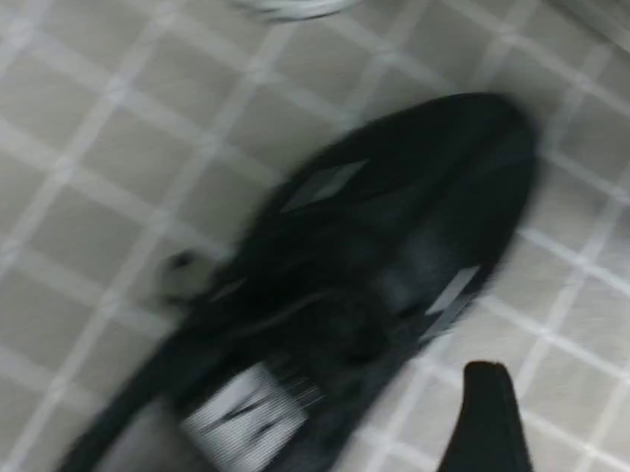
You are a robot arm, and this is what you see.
Operator: From where the camera sits, does the spot at pixel <282, 55> lie nearer than the spot at pixel <379, 339>?
Robot: No
Operator: Tell me the distance between the camera and the spot at pixel <606, 34>.
Robot: Around 34.0 centimeters
Operator: If I drew a straight line from the spot at pixel <596, 31> to the spot at pixel <379, 339>, how long would it be?
Robot: Around 20.7 centimeters
Operator: Which is more close to camera, the spot at pixel <307, 361> or the spot at pixel <596, 31>?
Robot: The spot at pixel <307, 361>
Operator: Is the spot at pixel <258, 26> less than 20 centimeters out from the lens?
Robot: No
Operator: how far apart the spot at pixel <258, 26> and the spot at pixel <307, 361>
Robot: Around 17.4 centimeters
Operator: Estimate depth: the spot at pixel <527, 397>.
Robot: Around 31.8 centimeters
